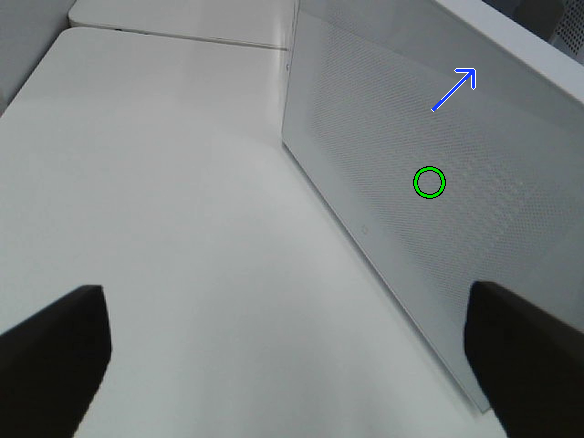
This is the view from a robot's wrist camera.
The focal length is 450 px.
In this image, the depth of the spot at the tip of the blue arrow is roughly 26.7 cm.
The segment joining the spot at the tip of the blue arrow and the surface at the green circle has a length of 8.8 cm.
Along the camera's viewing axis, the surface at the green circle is 32.6 cm out.
